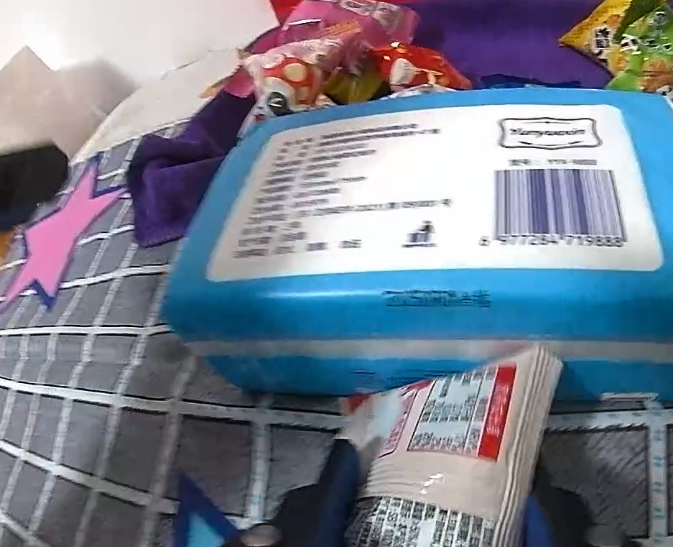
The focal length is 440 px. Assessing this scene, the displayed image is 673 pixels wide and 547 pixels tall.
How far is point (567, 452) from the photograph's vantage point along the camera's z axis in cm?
10.3

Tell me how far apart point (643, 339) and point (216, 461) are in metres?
0.140

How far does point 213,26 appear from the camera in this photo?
47.0cm

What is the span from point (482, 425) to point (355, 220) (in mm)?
57

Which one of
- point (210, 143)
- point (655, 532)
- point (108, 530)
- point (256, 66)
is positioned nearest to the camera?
point (655, 532)

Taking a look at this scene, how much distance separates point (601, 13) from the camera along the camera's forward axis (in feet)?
0.641

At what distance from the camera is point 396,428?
0.102m

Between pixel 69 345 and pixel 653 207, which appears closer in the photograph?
pixel 653 207

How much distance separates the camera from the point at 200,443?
151mm

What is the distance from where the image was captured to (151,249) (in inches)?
9.64

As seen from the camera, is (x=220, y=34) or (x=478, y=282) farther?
(x=220, y=34)

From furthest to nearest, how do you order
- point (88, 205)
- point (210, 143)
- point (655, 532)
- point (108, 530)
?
point (88, 205), point (210, 143), point (108, 530), point (655, 532)

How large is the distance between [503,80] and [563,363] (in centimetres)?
19.2

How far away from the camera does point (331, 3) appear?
24.9 cm

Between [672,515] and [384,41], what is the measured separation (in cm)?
28.6

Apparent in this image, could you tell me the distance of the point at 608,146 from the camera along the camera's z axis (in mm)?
97

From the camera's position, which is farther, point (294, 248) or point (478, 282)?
point (294, 248)

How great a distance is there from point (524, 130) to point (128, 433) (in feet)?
0.609

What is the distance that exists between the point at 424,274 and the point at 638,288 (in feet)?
0.150

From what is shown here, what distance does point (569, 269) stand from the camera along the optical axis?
8.2 cm

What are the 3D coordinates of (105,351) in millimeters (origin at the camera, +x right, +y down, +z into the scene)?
(-121, 35, 205)

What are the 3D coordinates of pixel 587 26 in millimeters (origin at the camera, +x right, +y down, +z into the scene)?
(140, -159, 209)

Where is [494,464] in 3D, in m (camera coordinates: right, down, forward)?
(0.032, 0.040, 0.082)
